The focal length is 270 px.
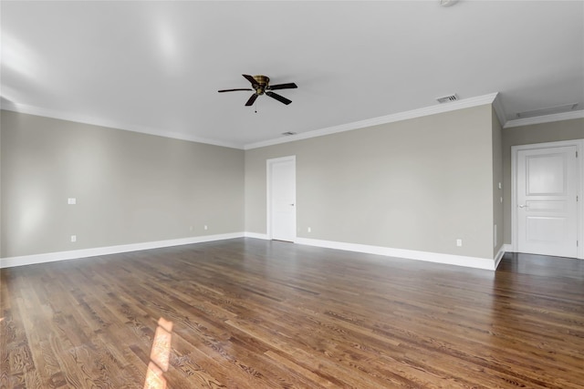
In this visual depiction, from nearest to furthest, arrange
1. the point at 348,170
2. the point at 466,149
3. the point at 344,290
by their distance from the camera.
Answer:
the point at 344,290 < the point at 466,149 < the point at 348,170

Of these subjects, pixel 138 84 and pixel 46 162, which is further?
pixel 46 162

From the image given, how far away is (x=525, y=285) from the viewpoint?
3.43 metres

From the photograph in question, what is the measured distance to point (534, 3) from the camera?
2.18 meters

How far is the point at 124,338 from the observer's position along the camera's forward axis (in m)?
2.19

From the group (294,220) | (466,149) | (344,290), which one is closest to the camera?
(344,290)

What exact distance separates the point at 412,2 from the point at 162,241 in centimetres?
614

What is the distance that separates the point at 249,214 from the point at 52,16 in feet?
19.4

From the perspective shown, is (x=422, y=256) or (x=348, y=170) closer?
(x=422, y=256)

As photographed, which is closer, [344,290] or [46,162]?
[344,290]

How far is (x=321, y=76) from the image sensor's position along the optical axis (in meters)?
3.45

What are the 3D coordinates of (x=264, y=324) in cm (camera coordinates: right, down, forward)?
(-25, 116, 242)

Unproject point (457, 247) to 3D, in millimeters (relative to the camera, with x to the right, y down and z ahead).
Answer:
(2693, 861, 4430)

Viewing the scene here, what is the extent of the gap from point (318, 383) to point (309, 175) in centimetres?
509

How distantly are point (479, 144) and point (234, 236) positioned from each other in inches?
235

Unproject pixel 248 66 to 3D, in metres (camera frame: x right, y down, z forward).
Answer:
(-0.50, -1.48, 3.14)

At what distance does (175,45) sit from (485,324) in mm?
3918

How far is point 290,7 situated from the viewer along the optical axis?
7.25 ft

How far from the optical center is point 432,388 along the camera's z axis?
1.59m

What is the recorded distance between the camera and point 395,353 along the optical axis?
1.95 meters

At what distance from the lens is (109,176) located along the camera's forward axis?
5.44 m

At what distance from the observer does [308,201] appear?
6.47 metres

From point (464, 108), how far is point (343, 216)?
2872 mm
